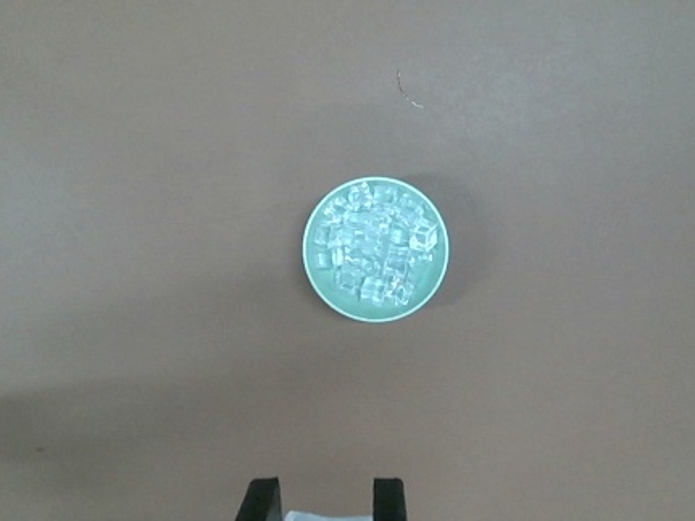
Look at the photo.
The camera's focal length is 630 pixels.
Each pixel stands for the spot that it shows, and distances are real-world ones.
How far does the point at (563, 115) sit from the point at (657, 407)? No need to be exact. approx. 31 centimeters
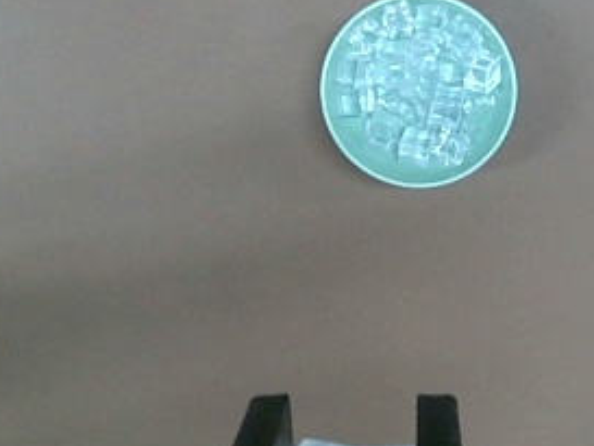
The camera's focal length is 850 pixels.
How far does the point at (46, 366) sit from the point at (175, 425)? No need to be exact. approx. 12 centimeters
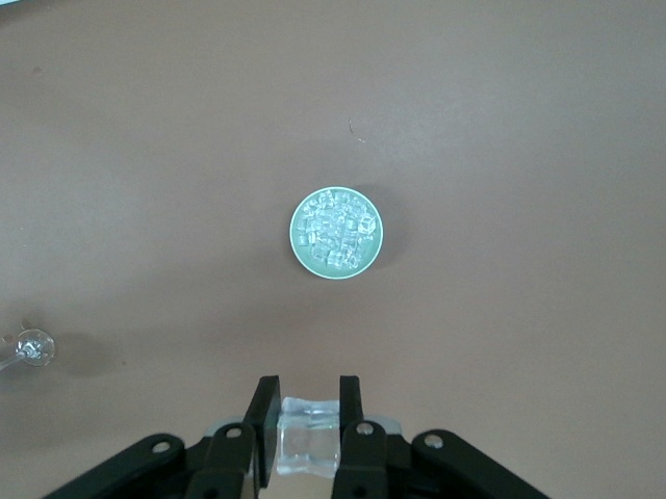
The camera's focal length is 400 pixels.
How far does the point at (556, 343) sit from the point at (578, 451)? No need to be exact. approx. 20 centimeters
